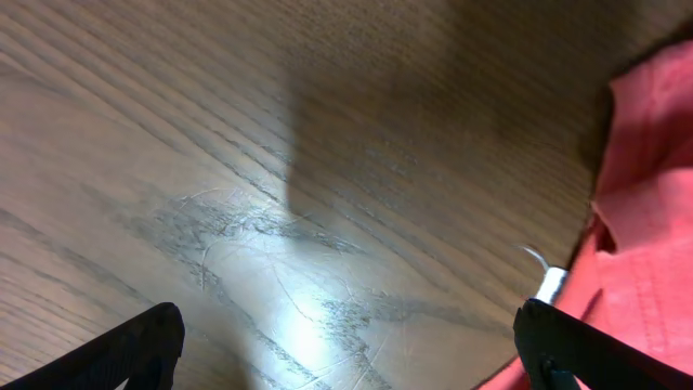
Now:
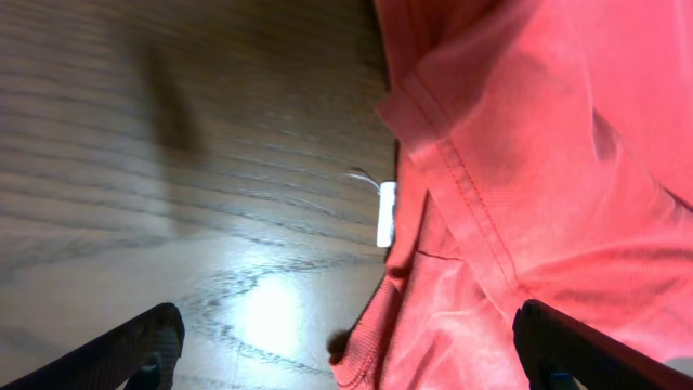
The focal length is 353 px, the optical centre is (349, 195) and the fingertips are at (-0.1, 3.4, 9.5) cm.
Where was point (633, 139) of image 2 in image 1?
out of view
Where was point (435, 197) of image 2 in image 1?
[608, 300]
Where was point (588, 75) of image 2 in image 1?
out of view
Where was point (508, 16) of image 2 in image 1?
out of view
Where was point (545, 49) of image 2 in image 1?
out of view
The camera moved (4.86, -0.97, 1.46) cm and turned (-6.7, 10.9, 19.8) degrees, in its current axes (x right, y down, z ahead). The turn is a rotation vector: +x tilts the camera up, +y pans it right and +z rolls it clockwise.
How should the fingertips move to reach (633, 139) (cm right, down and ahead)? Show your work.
Same point in image 1: out of view, so can't triangulate
Depth by eye ≈ 18.0 cm
Right of the camera ≈ 14.7 cm
Down from the camera ≈ -2.9 cm
Offset = (right, down, depth) − fingertips = (14.7, -2.9, 18.0) − (-0.1, 3.4, 9.5) = (14.8, -6.3, 8.5) cm
Between the fingers? no
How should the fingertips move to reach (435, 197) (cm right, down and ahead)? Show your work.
Same point in image 1: (608, 300)
Lens distortion: small
Corrected for the turn = (608, 300) rotated by (6.7, -10.9, -19.8) degrees = (525, 177)
Shift in x = 525 − 435 = 90 px
Pixels from centre = 525 − 349 = 176 px
Depth = (focal length × move right − pixels from centre × move ahead) ÷ shift = (353 × 4.86 − 176 × 1.46) ÷ 90 = (1715.58 − 256.96) ÷ 90 = 1458.62 ÷ 90 = 16.2 cm
Right of the camera = (x − centre x) × depth ÷ focal length = (435 − 349) × 16.2 ÷ 353 = 3.9 cm
Down from the camera = (y − centre y) × depth ÷ focal length = (197 − 195) × 16.2 ÷ 353 = 0.1 cm
Offset = (right, down, depth) − fingertips = (3.9, 0.1, 16.2) − (-0.1, 3.4, 9.5) = (4.0, -3.3, 6.7) cm
Between the fingers? no
